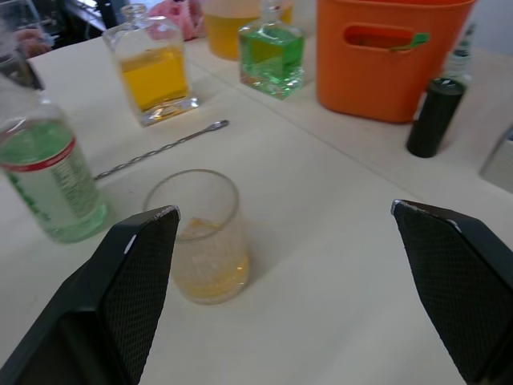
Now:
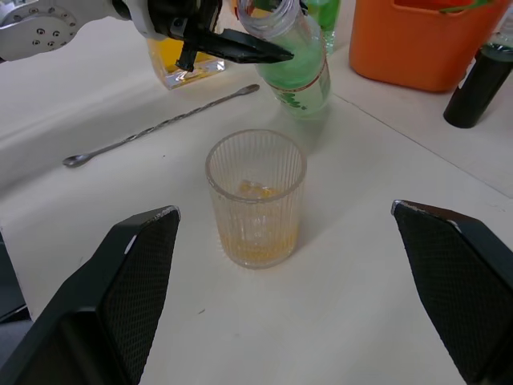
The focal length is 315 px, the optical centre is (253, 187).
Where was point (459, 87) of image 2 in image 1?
[415, 119]
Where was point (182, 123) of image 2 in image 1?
[152, 160]
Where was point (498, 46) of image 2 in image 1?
[444, 80]
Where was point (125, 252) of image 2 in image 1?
on the gripper
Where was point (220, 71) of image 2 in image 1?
[193, 108]
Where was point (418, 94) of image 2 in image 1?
[381, 125]
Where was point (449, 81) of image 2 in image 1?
[407, 112]
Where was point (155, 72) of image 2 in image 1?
[131, 110]
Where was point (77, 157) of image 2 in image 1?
hidden
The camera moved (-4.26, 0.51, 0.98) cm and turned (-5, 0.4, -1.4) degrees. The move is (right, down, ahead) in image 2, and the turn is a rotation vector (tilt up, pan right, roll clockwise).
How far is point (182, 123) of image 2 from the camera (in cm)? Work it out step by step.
Match in image 1: (152, 160)
Lens distortion: small
With the camera's turn undone = (152, 160) rotated by (5, -0.4, 1.4) degrees = (149, 129)
Parallax in x = 149 - 182 = -33 px
Pixels from centre = 149 - 253 = -104 px
Depth = (focal length * move right - pixels from centre * move ahead) / parallax = (315 * (-4.26) - (-104) * 0.98) / (-33) = (-1341.9 - (-101.92)) / (-33) = -1239.98 / (-33) = 37.6 cm
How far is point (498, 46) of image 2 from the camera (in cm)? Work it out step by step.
Match in image 1: (444, 80)
Lens distortion: small
With the camera's turn undone = (444, 80) rotated by (5, -0.4, 1.4) degrees = (450, 54)
Parallax in x = 450 - 498 = -48 px
Pixels from centre = 450 - 253 = 197 px
Depth = (focal length * move right - pixels from centre * move ahead) / parallax = (315 * (-4.26) - 197 * 0.98) / (-48) = (-1341.9 - 193.06) / (-48) = -1534.96 / (-48) = 32.0 cm
